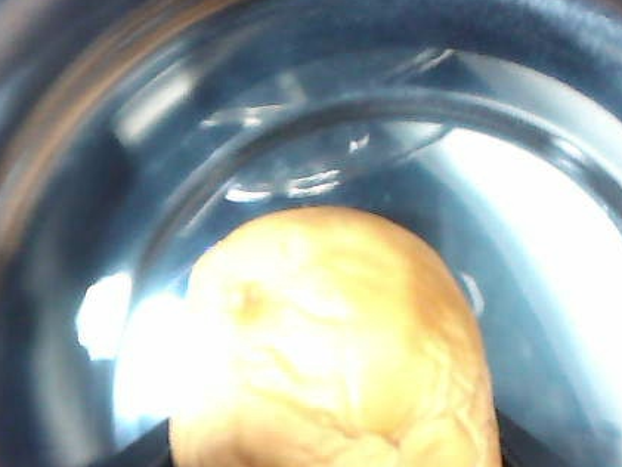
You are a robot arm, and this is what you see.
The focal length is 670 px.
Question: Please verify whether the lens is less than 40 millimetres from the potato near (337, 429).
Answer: No.

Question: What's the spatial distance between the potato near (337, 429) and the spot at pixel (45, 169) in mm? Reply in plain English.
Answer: Around 84 millimetres, point to point.

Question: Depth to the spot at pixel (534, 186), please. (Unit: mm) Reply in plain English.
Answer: Looks like 135 millimetres.

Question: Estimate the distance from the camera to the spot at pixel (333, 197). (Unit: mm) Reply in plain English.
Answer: It's about 144 millimetres away.

